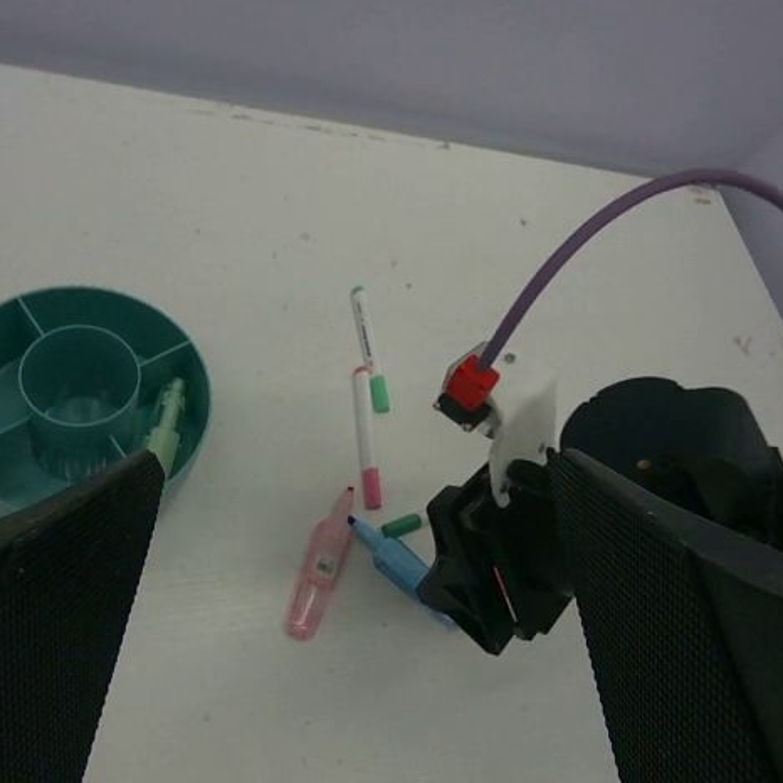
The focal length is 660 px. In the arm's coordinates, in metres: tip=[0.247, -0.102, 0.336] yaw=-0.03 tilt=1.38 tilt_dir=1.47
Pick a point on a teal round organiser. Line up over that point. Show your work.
Teal round organiser: pixel (51, 383)
Where the gripper would land: (189, 670)
Offset right in the picture ≈ -0.111 m
Offset up in the picture ≈ 0.147 m
Picture right, in the arm's axes = (cos(yaw), sin(yaw)) = (cos(-0.03), sin(-0.03)) = (1.000, -0.030)
Picture up, in the arm's axes = (-sin(yaw), cos(yaw)) = (0.030, 1.000)
Move = offset right * picture right + offset up * picture up = -0.111 * (1.000, -0.030) + 0.147 * (0.030, 1.000) = (-0.107, 0.150) m
Goal = tip + move = (0.247, -0.102) + (-0.107, 0.150) = (0.140, 0.048) m
Length of the move = sqrt((-0.107)^2 + 0.150^2) = 0.184 m
Already lined up (within 0.02 m)? 0.184 >= 0.02, so no
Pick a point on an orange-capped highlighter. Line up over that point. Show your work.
Orange-capped highlighter: pixel (331, 538)
Where the gripper would land: (189, 670)
Offset right in the picture ≈ 0.087 m
Offset up in the picture ≈ 0.092 m
Picture right, in the arm's axes = (cos(yaw), sin(yaw)) = (cos(-0.03), sin(-0.03)) = (1.000, -0.030)
Picture up, in the arm's axes = (-sin(yaw), cos(yaw)) = (0.030, 1.000)
Move = offset right * picture right + offset up * picture up = 0.087 * (1.000, -0.030) + 0.092 * (0.030, 1.000) = (0.090, 0.089) m
Goal = tip + move = (0.247, -0.102) + (0.090, 0.089) = (0.337, -0.013) m
Length of the move = sqrt(0.090^2 + 0.089^2) = 0.127 m
Already lined up (within 0.02 m)? 0.127 >= 0.02, so no
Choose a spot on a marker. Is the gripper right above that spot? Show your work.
Marker: pixel (380, 392)
Where the gripper would land: (189, 670)
Offset right in the picture ≈ 0.126 m
Offset up in the picture ≈ 0.223 m
Picture right, in the arm's axes = (cos(yaw), sin(yaw)) = (cos(-0.03), sin(-0.03)) = (1.000, -0.030)
Picture up, in the arm's axes = (-sin(yaw), cos(yaw)) = (0.030, 1.000)
Move = offset right * picture right + offset up * picture up = 0.126 * (1.000, -0.030) + 0.223 * (0.030, 1.000) = (0.133, 0.219) m
Goal = tip + move = (0.247, -0.102) + (0.133, 0.219) = (0.380, 0.117) m
Length of the move = sqrt(0.133^2 + 0.219^2) = 0.256 m
Lined up (within 0.02 m)? 0.256 >= 0.02, so no
